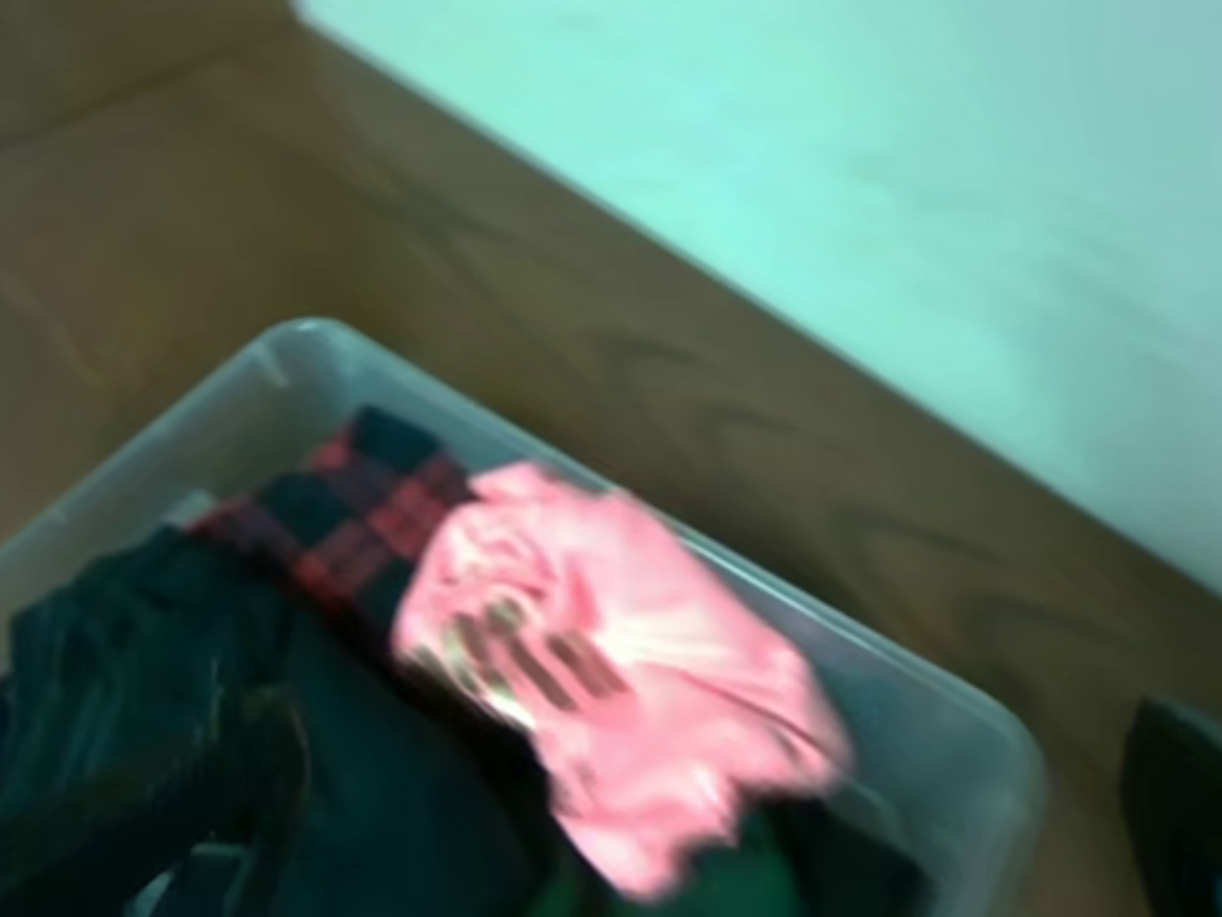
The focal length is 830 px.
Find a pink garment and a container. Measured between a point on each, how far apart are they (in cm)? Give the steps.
Pink garment: at (574, 620), depth ~ 34.2 cm
Container: at (948, 788), depth ~ 33.6 cm
Gap across the image ~ 16.8 cm
Depth gap = 34.2 - 33.6 = 0.6 cm
Straight-line distance = sqrt(gap across the image**2 + depth gap**2) = sqrt(16.8**2 + 0.6**2) = 16.8 cm
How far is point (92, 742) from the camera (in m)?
0.288
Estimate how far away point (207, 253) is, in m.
0.606
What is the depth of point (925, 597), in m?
0.482
